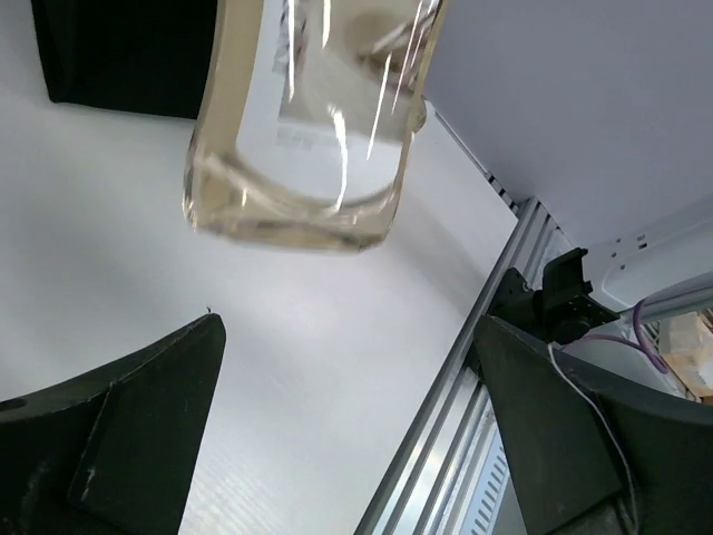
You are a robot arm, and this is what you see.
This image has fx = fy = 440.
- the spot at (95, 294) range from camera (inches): 12.6
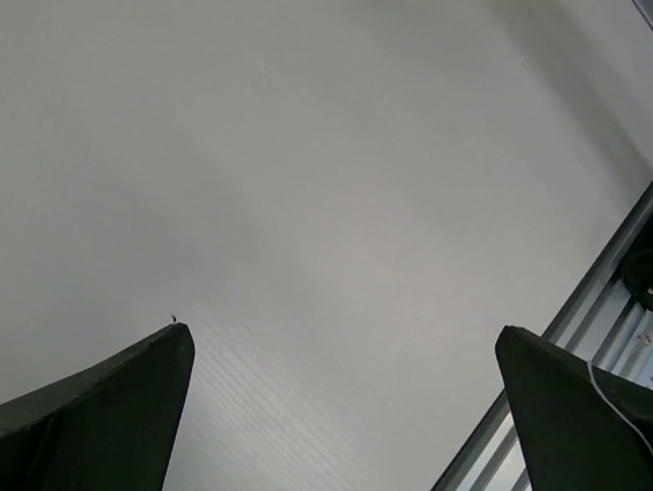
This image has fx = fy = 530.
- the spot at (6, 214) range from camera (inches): 12.0
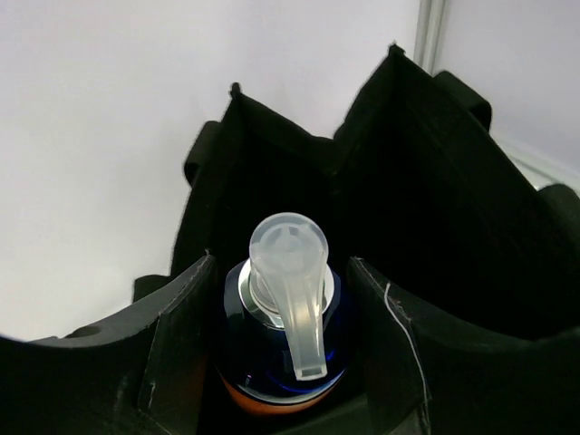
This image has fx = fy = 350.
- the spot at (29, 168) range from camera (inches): 12.3
